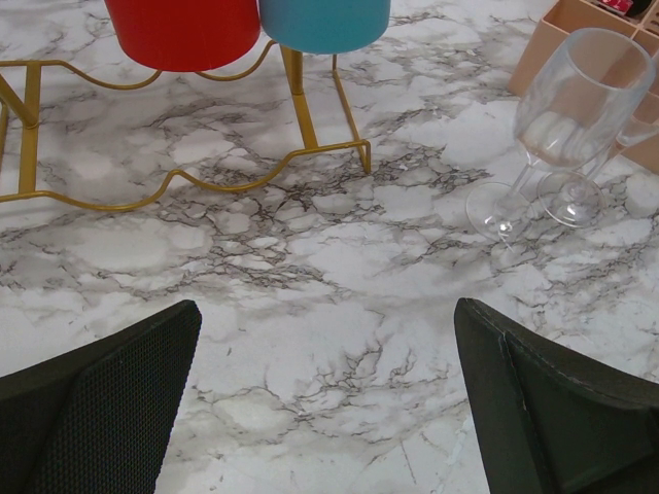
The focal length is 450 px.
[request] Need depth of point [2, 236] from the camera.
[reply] 15.3 inches
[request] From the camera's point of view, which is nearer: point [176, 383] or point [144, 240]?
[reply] point [176, 383]
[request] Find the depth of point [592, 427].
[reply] 2.6 inches
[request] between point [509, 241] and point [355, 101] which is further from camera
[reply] point [355, 101]
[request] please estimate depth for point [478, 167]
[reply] 17.7 inches
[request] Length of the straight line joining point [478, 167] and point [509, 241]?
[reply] 3.5 inches
